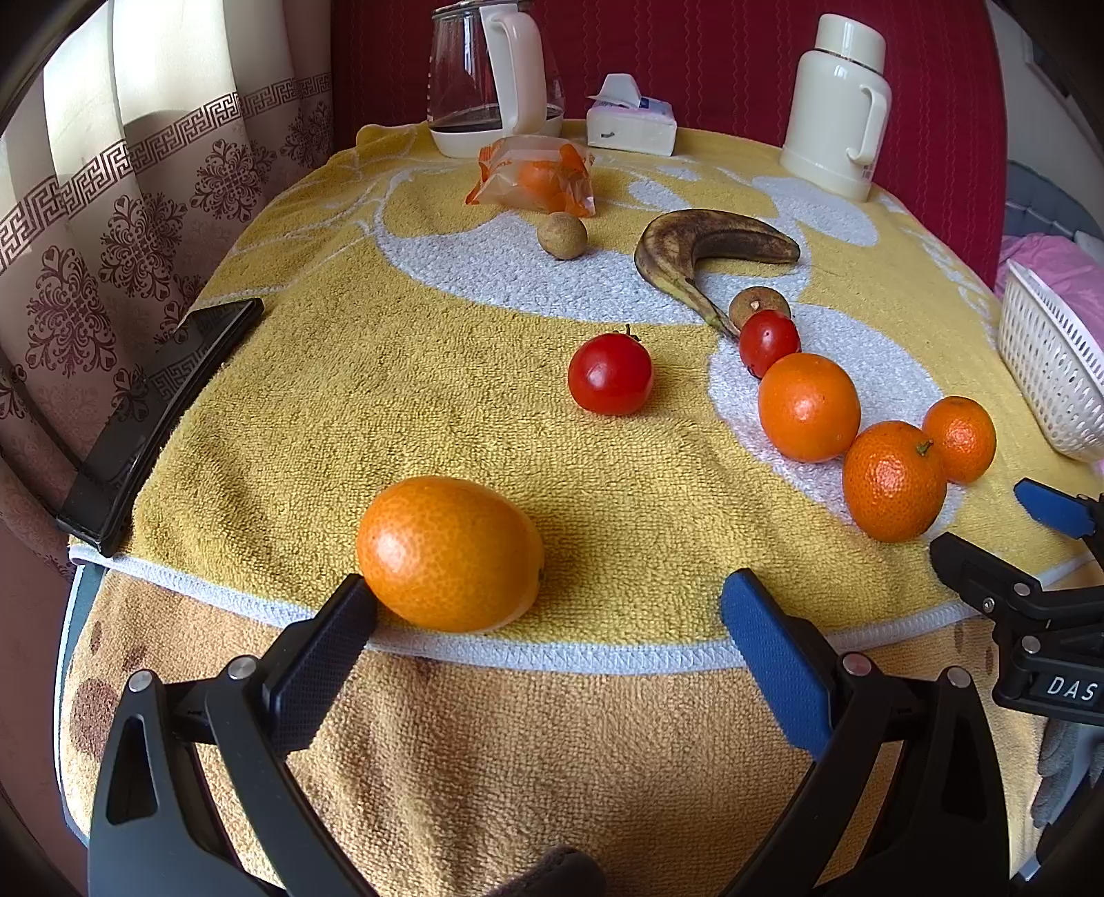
> what depth is the tomato at 611,366 at
Give it in centimetres.
13.2 cm
> To pick up the tomato at 611,366, how wide is it across (centimetres)?
2.9 cm
> Estimate depth: the black phone. Give it in centimetres.
17.8 cm
